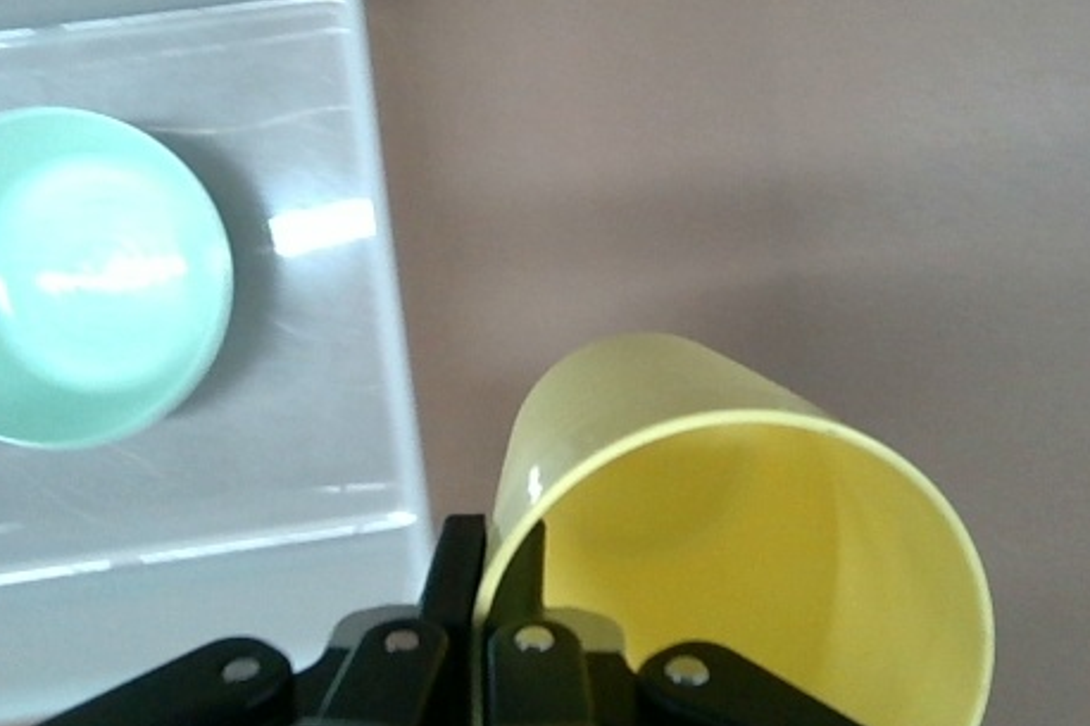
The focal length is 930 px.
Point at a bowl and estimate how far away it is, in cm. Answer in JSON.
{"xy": [53, 272], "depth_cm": 36.4}
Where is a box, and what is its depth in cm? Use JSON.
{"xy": [374, 189], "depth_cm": 29.1}
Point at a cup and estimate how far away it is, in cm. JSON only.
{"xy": [755, 558], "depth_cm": 19.3}
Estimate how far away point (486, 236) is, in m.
0.375
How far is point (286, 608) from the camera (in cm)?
32.5
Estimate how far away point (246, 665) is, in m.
0.110
